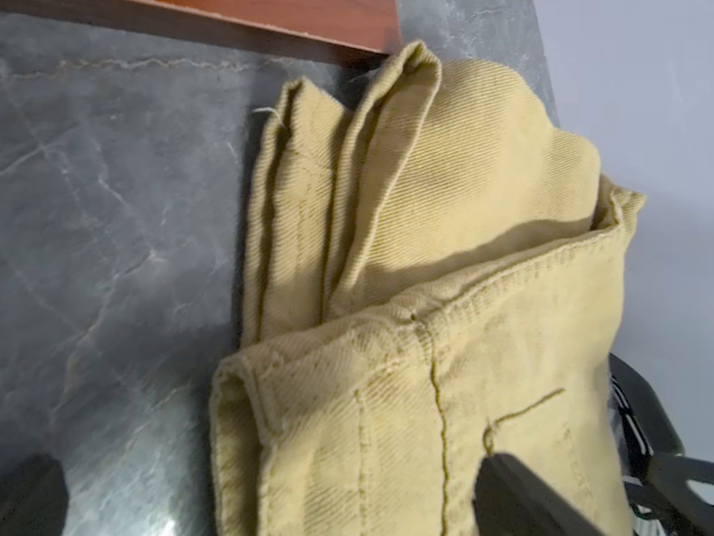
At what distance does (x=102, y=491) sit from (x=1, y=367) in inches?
1.43

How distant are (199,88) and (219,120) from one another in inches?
0.41

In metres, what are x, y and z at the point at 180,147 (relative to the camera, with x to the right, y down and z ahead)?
(-0.049, -0.032, 0.117)

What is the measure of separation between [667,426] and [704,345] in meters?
0.078

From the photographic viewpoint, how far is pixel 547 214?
0.799 ft

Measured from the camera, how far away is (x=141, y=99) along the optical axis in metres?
0.108

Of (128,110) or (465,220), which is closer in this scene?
(128,110)

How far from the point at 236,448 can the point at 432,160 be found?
114 mm

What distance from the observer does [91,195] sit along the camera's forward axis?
9.7 centimetres

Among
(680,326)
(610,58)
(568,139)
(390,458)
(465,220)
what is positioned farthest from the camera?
(680,326)

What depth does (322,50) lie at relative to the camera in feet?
0.507

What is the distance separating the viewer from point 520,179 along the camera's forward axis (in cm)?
21.8

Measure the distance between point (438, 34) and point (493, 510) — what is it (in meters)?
0.225

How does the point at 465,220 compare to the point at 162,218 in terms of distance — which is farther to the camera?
the point at 465,220

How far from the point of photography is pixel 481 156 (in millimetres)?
187

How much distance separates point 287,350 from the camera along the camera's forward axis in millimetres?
114

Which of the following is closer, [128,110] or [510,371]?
[128,110]

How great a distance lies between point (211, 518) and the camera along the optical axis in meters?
0.124

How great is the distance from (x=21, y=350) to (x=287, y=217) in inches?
3.12

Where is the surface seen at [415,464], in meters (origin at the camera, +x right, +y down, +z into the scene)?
(0.015, 0.053, 0.145)

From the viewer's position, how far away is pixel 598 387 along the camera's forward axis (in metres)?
0.285

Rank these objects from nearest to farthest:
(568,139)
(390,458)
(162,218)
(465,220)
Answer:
(162,218), (390,458), (465,220), (568,139)

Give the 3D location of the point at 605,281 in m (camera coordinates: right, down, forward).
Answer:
(0.122, 0.004, 0.267)
